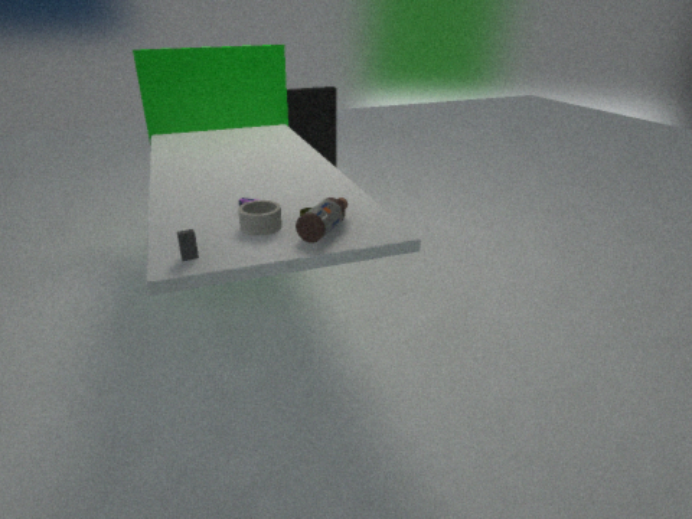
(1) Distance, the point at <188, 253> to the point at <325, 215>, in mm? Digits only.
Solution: 288
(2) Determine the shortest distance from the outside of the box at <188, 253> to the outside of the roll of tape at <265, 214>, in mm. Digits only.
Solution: 128
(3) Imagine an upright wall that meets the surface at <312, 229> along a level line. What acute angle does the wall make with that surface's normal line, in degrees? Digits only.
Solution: 90
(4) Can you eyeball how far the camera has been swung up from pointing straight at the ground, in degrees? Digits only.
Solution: 62
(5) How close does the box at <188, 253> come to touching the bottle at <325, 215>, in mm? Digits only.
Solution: 207
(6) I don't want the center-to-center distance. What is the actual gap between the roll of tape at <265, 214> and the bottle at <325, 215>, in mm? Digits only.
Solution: 59
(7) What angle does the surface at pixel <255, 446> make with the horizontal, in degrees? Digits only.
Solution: 0
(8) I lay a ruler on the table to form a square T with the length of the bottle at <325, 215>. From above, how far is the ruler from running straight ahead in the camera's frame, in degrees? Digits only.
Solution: 65
